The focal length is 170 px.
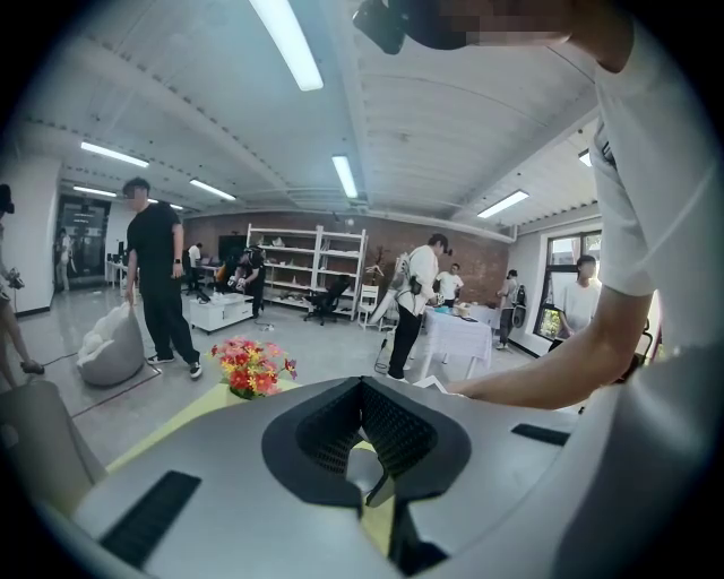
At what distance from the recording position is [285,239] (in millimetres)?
4295

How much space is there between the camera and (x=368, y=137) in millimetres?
1849

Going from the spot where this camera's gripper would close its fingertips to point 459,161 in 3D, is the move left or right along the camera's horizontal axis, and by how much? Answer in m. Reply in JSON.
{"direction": "right", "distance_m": 1.448}

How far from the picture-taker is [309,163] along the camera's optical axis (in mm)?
2600

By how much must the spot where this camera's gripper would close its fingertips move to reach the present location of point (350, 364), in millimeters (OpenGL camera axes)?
(-147, -874, -2026)

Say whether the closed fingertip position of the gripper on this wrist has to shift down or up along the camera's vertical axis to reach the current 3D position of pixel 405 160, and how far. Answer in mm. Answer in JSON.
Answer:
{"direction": "up", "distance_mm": 2141}

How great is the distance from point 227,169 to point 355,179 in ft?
8.904

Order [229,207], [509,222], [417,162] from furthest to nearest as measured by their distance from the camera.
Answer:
[229,207] > [509,222] > [417,162]

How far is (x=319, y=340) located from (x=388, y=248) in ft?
9.288

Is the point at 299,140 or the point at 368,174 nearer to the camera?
the point at 299,140

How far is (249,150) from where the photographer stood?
2.111 metres

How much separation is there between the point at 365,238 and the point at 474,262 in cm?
292.4

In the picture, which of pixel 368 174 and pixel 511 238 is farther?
pixel 511 238

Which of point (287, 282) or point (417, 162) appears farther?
point (287, 282)

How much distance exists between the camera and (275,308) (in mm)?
3852

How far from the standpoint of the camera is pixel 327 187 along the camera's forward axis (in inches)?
138.61

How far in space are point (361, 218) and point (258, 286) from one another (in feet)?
9.670

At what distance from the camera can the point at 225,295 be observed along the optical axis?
8.477 feet

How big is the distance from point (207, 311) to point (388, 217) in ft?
13.607

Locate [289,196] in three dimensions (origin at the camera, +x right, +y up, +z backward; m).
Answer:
(-1.731, 2.358, -3.644)

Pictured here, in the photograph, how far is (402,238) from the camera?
164.25 inches

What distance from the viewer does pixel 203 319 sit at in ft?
6.616

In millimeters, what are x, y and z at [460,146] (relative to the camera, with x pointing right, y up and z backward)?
(1309, 1931, -1644)

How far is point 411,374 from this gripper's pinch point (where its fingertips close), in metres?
2.267

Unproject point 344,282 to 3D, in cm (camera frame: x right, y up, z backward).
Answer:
(-30.9, 21.6, -321.4)

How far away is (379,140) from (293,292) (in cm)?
380.5

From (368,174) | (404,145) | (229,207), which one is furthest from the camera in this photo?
(229,207)
